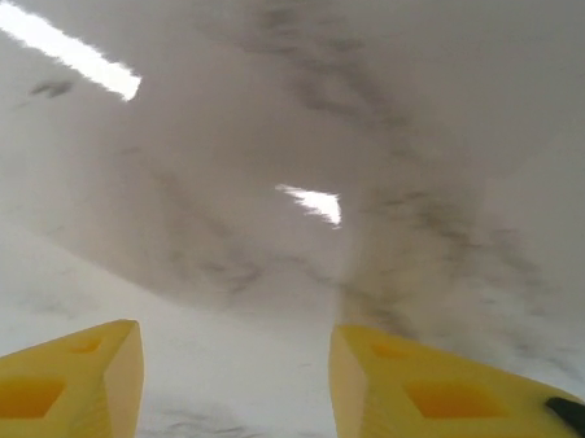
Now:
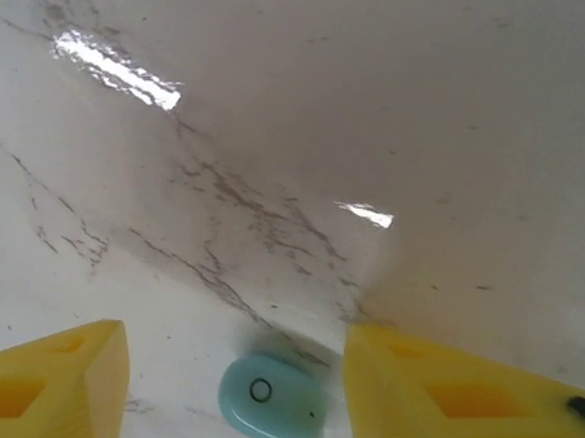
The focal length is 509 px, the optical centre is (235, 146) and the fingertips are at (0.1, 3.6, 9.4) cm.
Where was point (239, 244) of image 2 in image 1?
[425, 273]
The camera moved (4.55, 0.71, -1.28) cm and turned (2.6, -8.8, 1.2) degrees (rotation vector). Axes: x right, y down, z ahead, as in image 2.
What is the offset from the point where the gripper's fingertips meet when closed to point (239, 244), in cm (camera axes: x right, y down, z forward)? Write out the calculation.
In image 1: (425, 273)
Lens distortion: small
Without the rotation = (425, 273) rotated by (-2.6, 8.8, -1.2) degrees = (527, 303)
Shift in x = 527 - 239 = 288 px
Pixels from centre = 527 - 235 = 292 px
Depth = (focal length * move right - pixels from centre * move ahead) / shift = (509 * 4.55 - 292 * (-1.28)) / 288 = (2315.95 - (-373.76)) / 288 = 2689.71 / 288 = 9.3 cm
Right of the camera = (x - centre x) * depth / focal length = (239 - 235) * 9.3 / 509 = 0.1 cm
Down from the camera = (y - centre y) * depth / focal length = (244 - 146) * 9.3 / 509 = 1.8 cm
Offset = (right, down, depth) - fingertips = (0.1, 1.8, 9.3) - (0.1, 3.6, 9.4) = (0.0, -1.8, -0.1) cm
Between the fingers? maybe
